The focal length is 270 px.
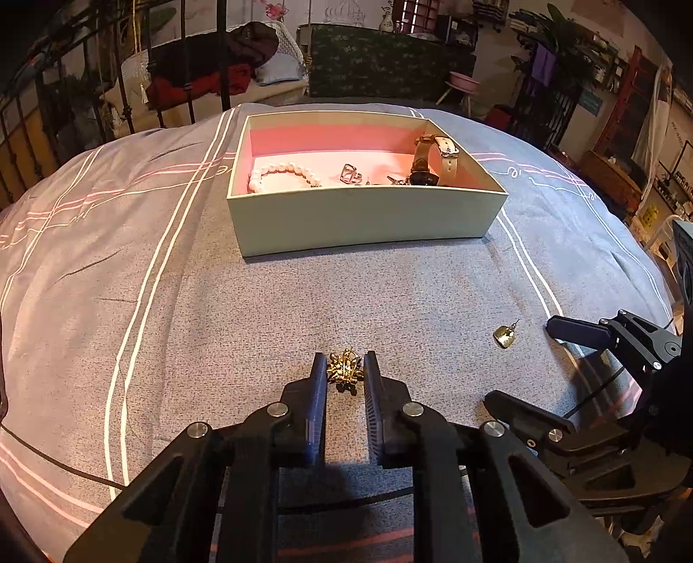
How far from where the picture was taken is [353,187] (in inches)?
5.53

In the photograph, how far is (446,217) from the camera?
0.176 metres

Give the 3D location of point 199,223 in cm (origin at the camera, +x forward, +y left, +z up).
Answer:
(19.1, 12.2, 5.7)

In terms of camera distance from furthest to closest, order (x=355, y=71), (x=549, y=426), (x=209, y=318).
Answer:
(x=355, y=71) > (x=209, y=318) > (x=549, y=426)

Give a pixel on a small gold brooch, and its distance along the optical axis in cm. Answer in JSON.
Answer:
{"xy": [344, 371], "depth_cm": 12.4}

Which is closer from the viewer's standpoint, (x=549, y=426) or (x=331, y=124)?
(x=549, y=426)

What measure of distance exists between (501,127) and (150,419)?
7.394ft

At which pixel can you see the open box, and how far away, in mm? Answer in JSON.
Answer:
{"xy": [364, 212], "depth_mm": 158}

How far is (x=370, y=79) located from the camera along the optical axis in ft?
6.063

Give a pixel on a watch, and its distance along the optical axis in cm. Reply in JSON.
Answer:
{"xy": [433, 158], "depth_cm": 21.5}

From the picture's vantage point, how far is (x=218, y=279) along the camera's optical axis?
0.508ft

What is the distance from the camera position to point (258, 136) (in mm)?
224

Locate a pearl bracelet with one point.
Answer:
(282, 167)

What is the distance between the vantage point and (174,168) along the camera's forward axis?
252 millimetres

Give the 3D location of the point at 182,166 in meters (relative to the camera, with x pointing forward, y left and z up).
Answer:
(0.253, 0.200, 0.153)

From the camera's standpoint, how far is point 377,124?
9.51 inches

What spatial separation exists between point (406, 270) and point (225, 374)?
12.6 cm

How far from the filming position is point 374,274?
166mm

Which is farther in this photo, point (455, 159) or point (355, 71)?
point (355, 71)

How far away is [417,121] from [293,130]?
135 mm

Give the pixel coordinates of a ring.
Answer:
(351, 172)

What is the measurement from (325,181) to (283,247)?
0.093 meters
